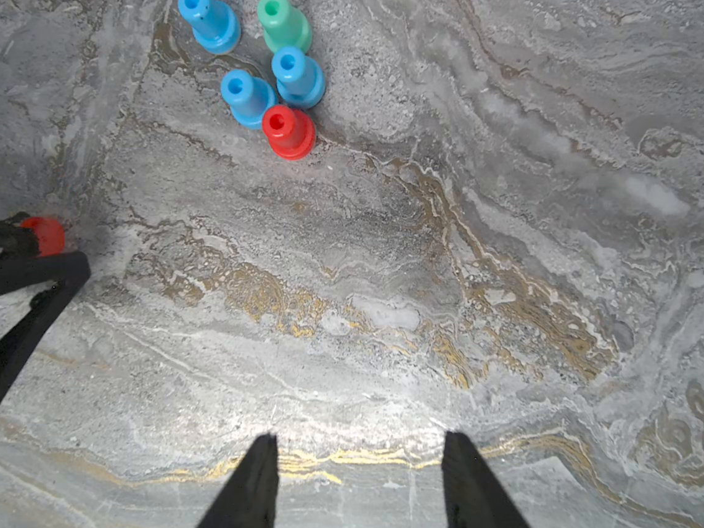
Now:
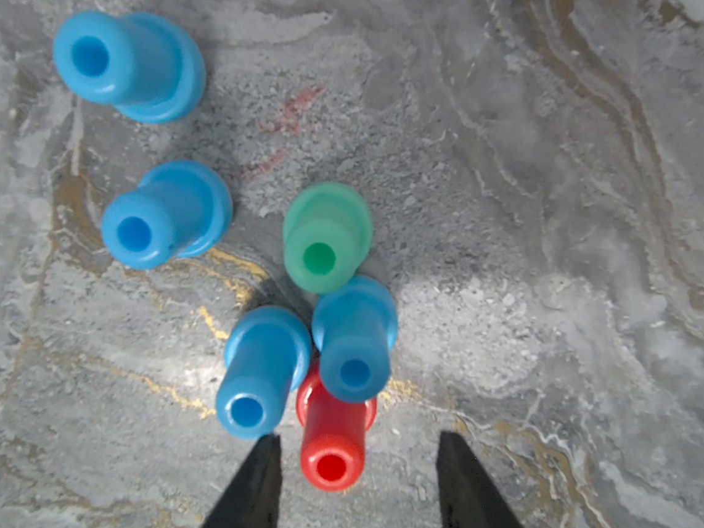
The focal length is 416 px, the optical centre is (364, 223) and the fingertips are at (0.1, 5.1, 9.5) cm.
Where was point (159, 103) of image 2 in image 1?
out of view
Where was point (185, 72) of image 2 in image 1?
out of view
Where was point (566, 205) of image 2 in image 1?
[419, 22]
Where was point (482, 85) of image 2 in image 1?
out of view
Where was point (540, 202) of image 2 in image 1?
[404, 21]
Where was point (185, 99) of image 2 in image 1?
out of view
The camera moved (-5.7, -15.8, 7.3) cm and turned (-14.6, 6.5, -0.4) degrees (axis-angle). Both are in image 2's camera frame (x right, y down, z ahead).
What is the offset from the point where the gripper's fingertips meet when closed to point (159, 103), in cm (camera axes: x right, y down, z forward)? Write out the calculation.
In image 1: out of view, so can't triangulate
Estimated depth ≈ 10.9 cm
Right of the camera ≈ -5.4 cm
Down from the camera ≈ -2.9 cm
From the fingertips = (right, down, depth) - fingertips = (-5.4, -2.9, 10.9) - (0.1, 5.1, 9.5) = (-5.5, -8.0, 1.4) cm
Between the fingers? no
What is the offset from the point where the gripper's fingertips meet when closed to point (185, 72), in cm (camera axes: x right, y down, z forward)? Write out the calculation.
In image 1: out of view, so can't triangulate
Estimated depth ≈ 10.9 cm
Right of the camera ≈ -4.7 cm
Down from the camera ≈ -3.7 cm
From the fingertips = (right, down, depth) - fingertips = (-4.7, -3.7, 10.9) - (0.1, 5.1, 9.5) = (-4.8, -8.8, 1.4) cm
Between the fingers? no
